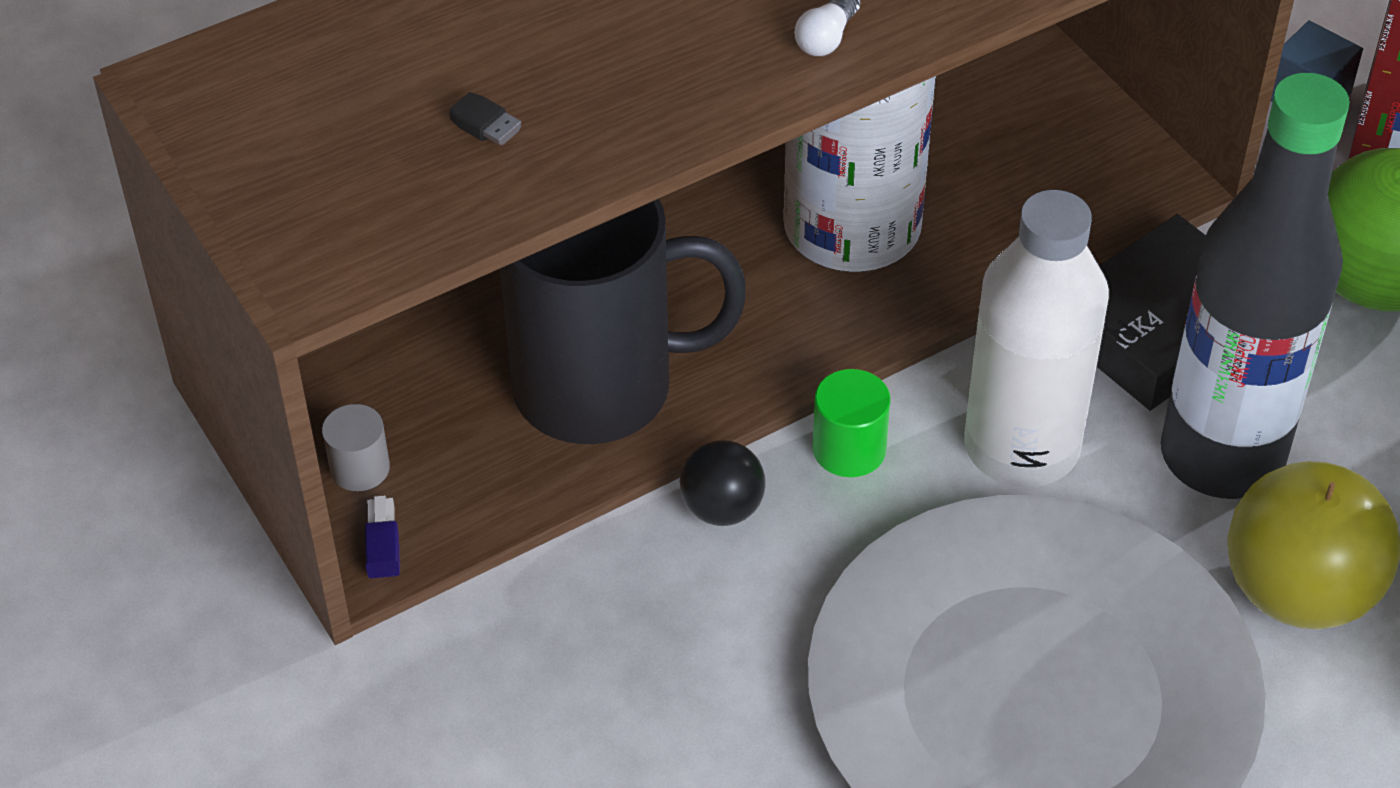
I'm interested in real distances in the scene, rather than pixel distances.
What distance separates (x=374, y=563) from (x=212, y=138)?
0.210 meters

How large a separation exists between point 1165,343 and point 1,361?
56.9 cm

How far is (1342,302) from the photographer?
4.139 ft

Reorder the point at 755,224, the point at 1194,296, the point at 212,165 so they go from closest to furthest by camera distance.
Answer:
1. the point at 212,165
2. the point at 1194,296
3. the point at 755,224

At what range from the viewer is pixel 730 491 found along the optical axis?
3.765 ft

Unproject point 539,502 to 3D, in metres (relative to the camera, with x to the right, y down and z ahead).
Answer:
(-0.075, 0.051, 1.174)

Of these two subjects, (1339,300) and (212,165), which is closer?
(212,165)

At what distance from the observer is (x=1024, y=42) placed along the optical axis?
137.0 cm

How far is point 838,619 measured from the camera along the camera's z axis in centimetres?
112.4

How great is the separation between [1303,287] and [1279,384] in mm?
62

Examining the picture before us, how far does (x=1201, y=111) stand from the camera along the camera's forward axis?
1289mm

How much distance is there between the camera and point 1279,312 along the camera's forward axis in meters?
1.081

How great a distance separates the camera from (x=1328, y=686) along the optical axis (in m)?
1.118

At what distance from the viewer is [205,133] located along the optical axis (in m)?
1.054

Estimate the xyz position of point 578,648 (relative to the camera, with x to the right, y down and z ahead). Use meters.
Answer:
(-0.055, 0.114, 1.133)

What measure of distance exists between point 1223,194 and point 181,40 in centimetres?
53.8
